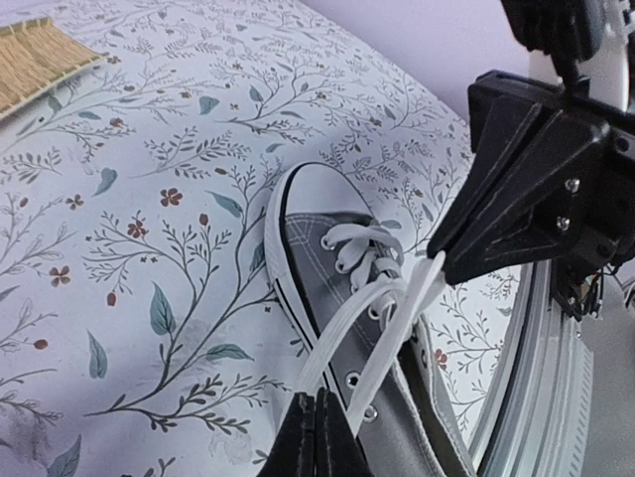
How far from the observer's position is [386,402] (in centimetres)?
14.2

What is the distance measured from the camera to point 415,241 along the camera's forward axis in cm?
29.6

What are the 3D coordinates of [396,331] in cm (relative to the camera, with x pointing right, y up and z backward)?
(2.7, -3.3, -10.8)

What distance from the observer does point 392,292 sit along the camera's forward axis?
0.529 feet

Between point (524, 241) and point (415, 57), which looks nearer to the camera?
point (524, 241)

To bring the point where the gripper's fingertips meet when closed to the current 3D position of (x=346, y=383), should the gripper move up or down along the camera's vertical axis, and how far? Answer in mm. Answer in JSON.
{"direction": "down", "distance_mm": 19}

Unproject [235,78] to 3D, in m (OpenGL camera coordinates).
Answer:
(-0.086, 0.170, -0.337)

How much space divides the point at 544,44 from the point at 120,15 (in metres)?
0.48

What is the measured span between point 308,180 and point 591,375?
41.9 cm

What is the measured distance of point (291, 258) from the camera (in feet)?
0.64

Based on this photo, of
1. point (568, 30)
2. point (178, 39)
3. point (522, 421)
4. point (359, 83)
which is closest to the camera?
point (568, 30)

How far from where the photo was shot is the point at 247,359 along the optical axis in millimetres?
179

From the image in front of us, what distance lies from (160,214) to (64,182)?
2.99 inches

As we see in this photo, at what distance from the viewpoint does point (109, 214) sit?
19.1 cm

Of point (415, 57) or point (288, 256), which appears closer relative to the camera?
point (288, 256)

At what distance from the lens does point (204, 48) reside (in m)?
0.35

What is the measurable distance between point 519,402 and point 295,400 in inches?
10.34

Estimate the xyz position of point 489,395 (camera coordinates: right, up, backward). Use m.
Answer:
(0.142, -0.131, -0.229)

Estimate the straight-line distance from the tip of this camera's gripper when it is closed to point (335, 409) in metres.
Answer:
0.02

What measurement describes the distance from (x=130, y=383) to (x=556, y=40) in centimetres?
23.5

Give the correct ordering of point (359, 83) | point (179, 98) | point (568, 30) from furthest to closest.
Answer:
point (359, 83), point (179, 98), point (568, 30)

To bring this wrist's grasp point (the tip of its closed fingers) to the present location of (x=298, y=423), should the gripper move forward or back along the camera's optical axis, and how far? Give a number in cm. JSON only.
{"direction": "back", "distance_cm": 2.0}

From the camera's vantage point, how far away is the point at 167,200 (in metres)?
0.22

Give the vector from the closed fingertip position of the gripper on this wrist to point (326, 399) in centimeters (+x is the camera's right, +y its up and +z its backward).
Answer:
(0.3, 0.7, 0.9)

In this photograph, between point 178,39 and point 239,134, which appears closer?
point 239,134

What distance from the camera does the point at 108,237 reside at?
0.18 metres

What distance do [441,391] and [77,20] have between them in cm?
53.2
